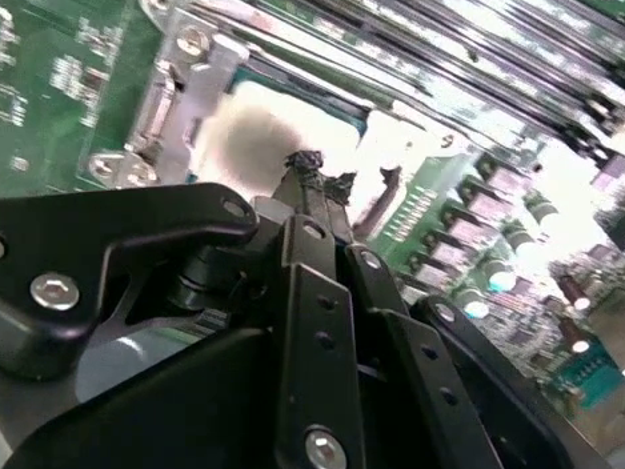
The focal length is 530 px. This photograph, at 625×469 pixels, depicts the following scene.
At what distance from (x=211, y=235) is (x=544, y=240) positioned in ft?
0.43

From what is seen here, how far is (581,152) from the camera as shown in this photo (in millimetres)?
157

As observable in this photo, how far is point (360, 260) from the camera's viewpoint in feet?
0.41

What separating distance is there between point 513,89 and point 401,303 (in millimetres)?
80

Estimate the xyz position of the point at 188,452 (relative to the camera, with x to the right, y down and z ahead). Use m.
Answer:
(-0.015, 0.026, 0.062)

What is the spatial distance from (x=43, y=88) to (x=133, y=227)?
0.296ft

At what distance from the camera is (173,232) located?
95 millimetres

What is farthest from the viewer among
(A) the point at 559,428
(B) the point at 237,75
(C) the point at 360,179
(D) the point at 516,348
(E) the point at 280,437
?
(D) the point at 516,348

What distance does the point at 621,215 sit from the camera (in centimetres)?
18.5

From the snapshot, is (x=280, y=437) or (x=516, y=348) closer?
(x=280, y=437)

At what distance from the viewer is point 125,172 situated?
0.16 m

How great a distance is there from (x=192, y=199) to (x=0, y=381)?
52mm

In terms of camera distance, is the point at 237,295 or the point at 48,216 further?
the point at 237,295

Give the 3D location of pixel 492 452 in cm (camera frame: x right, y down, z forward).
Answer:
(2.6, 3.1, 7.8)

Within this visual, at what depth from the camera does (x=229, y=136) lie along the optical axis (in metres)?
0.15

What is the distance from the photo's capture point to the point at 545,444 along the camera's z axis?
0.309ft

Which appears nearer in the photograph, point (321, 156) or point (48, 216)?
point (48, 216)

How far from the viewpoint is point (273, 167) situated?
162mm

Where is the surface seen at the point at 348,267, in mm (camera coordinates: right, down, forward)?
(8, 7, 122)

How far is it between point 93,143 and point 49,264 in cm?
10.1

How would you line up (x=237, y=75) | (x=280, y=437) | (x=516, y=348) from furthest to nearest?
(x=516, y=348), (x=237, y=75), (x=280, y=437)

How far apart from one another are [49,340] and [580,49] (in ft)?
0.50

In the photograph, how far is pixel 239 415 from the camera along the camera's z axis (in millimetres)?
71
